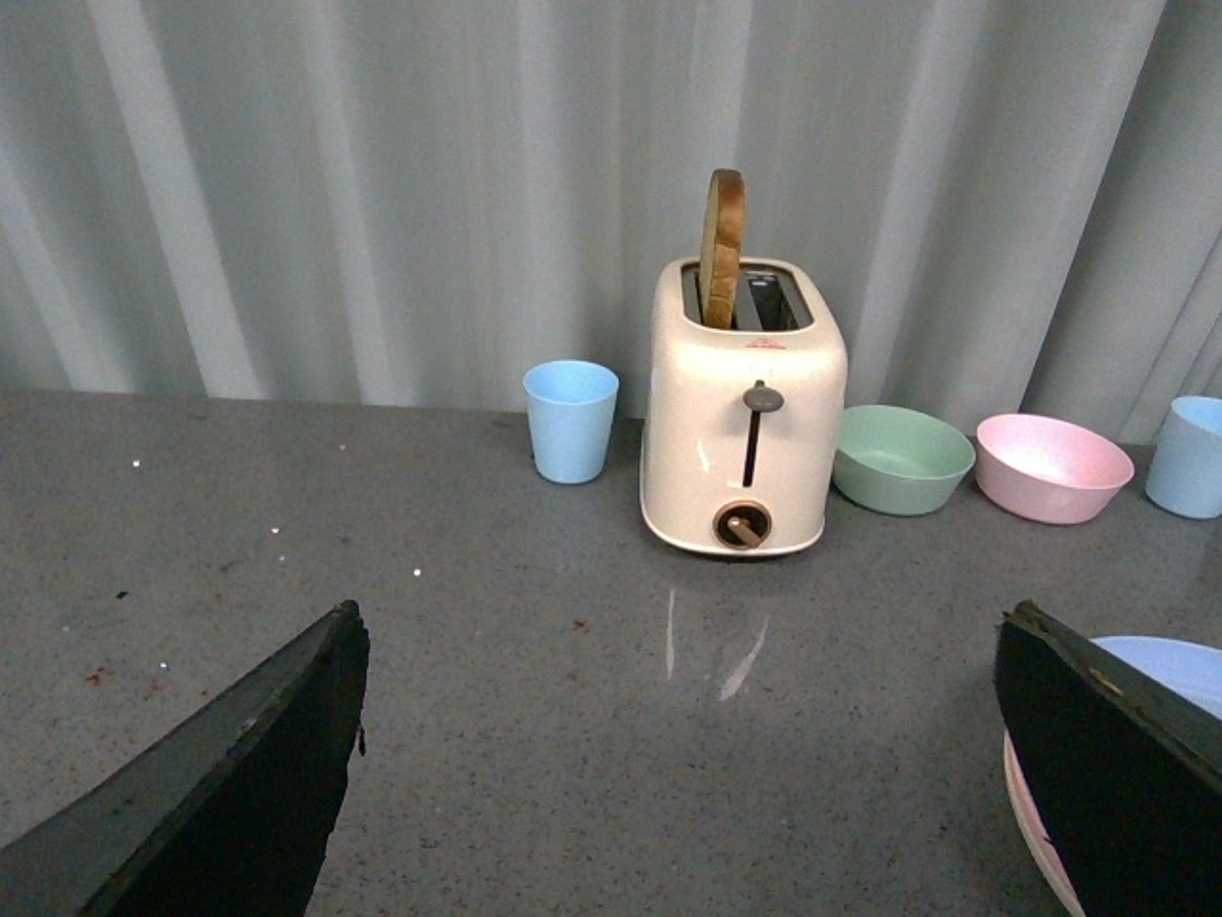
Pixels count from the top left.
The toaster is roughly 130 mm across.
